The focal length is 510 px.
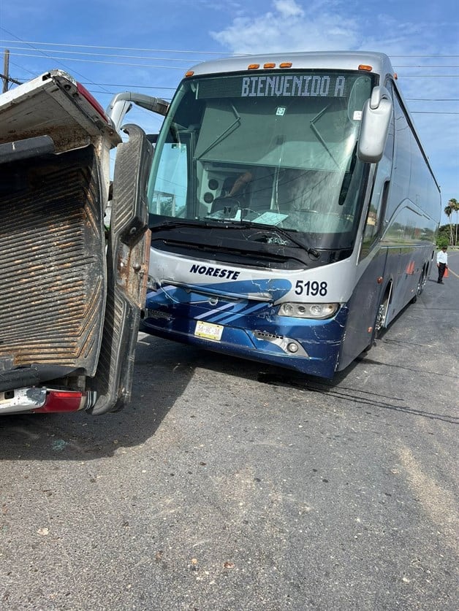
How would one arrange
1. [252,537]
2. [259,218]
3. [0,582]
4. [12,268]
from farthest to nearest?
[259,218] > [12,268] > [252,537] > [0,582]

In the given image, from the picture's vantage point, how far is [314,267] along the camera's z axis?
4.66m

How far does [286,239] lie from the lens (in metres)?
4.77

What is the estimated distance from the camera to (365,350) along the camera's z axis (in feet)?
22.8

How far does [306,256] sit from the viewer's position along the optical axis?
4691 millimetres

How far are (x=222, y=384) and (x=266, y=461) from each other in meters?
1.69

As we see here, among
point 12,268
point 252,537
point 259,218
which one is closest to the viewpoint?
point 252,537

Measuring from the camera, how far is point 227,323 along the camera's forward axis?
505 centimetres

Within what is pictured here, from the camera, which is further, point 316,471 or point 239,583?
point 316,471

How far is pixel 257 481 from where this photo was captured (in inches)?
134

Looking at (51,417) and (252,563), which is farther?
(51,417)

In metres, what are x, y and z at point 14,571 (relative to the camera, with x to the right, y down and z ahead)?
(-1.00, 1.24, 2.38)

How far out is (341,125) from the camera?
496 cm

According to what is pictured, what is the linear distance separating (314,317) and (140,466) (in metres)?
2.15

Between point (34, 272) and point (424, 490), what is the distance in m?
3.05

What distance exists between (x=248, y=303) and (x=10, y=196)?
2.31 meters

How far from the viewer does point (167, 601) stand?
2295 millimetres

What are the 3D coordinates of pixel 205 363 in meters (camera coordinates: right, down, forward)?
(-0.29, 0.67, 5.97)

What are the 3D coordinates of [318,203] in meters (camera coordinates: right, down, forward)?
(0.84, -0.97, 4.85)

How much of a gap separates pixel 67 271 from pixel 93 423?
129 centimetres

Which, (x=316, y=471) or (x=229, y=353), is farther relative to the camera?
(x=229, y=353)

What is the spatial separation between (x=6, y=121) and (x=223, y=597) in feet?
9.10

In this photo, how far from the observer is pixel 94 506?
9.64 feet
